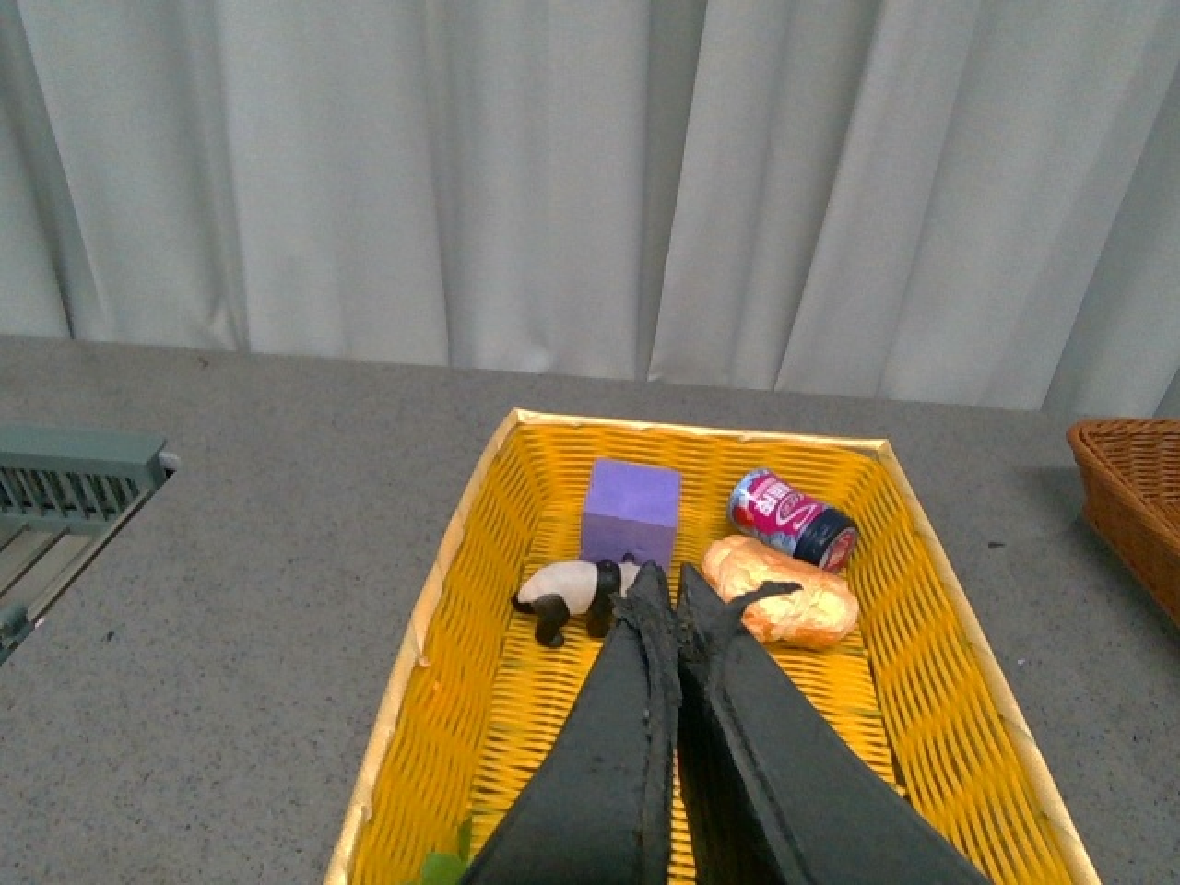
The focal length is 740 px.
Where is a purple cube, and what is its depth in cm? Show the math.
Location: (633, 498)
Edges: (583, 508), (676, 520)
Size in the image = √((676 − 583)² + (520 − 508)²) = 94 px
Physical size ≈ 5.7 cm
Depth = focal length × physical size ÷ size in the image = 740 × 5.7 ÷ 94 = 44.9 cm
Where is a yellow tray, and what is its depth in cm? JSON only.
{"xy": [911, 690], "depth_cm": 40.3}
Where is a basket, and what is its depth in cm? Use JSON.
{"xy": [1125, 489], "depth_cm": 51.5}
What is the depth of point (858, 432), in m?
0.68
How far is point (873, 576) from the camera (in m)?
0.48
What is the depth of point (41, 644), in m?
0.43
